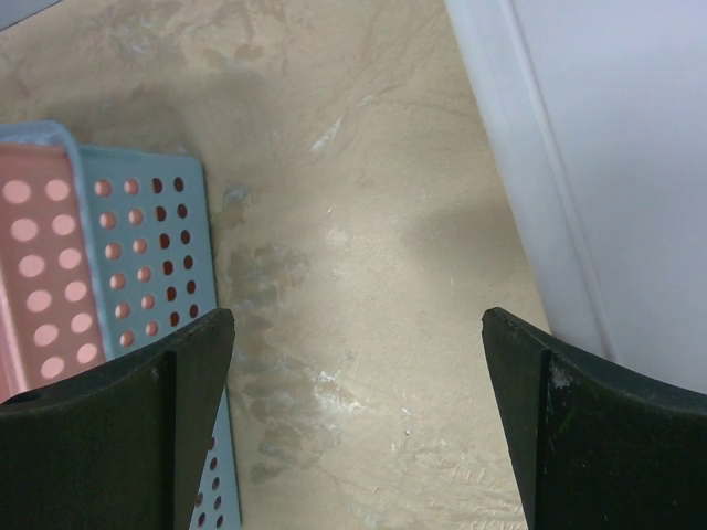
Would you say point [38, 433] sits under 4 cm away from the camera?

No

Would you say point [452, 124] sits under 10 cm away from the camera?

No

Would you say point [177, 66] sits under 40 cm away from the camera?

Yes

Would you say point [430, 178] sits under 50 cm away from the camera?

Yes

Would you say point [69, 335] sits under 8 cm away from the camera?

No

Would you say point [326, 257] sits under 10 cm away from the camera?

No

